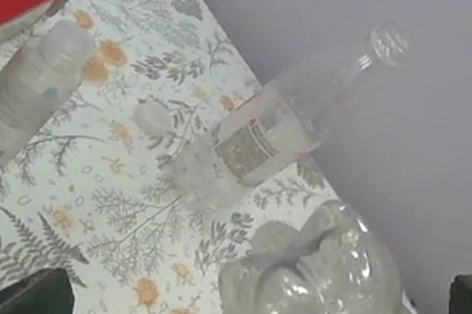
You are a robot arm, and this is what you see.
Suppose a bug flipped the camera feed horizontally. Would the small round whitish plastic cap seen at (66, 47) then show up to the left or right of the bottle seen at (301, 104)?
Right.
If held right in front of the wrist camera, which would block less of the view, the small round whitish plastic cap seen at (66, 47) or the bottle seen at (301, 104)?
The small round whitish plastic cap.
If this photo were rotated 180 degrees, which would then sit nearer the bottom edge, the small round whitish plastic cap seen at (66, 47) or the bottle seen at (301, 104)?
The small round whitish plastic cap.
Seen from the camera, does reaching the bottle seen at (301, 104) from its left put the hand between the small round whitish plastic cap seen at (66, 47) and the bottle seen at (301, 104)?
Yes.
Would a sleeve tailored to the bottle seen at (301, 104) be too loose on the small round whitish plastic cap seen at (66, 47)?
Yes.
